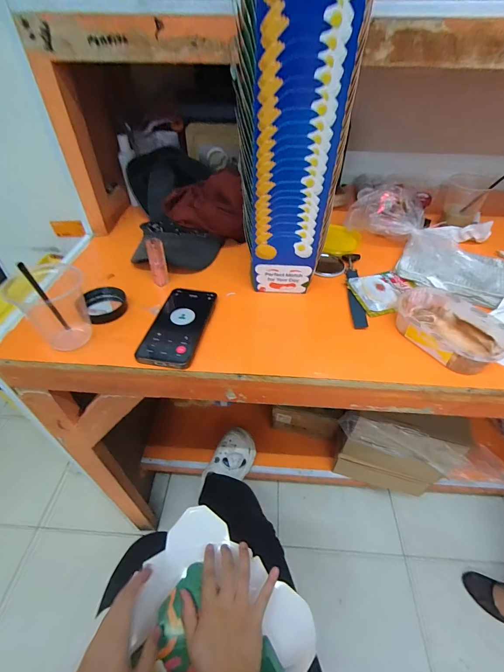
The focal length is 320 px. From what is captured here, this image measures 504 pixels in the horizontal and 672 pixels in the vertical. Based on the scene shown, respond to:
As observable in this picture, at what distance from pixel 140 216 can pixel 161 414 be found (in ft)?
2.21

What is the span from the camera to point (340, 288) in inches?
21.95

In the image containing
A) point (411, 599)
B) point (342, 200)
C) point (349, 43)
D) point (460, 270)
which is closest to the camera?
point (349, 43)

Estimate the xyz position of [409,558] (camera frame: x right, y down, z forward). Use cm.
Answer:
(48.1, 68.1, 96.6)

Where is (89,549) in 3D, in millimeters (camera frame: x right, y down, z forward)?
(-532, 699, 1033)

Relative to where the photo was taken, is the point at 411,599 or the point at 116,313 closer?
the point at 116,313

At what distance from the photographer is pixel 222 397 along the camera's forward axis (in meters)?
0.45

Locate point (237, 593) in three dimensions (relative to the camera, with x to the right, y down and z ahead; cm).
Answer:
(-1.9, 34.3, 42.0)

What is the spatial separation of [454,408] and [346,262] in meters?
0.30

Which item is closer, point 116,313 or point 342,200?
point 116,313

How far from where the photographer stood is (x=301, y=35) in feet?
0.95

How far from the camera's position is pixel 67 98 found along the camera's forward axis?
513 millimetres

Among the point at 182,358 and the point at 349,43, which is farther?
the point at 182,358

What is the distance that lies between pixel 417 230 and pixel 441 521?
946mm

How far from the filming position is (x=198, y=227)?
0.60 meters

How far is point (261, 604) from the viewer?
41.8 centimetres

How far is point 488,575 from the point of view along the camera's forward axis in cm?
92.9

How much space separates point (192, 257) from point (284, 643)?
1.978 feet

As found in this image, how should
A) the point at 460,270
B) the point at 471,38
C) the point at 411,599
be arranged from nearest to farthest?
the point at 471,38, the point at 460,270, the point at 411,599

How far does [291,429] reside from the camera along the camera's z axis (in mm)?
1078

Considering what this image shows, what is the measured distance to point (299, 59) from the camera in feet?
0.99

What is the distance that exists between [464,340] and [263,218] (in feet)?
1.14

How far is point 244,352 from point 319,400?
186 millimetres
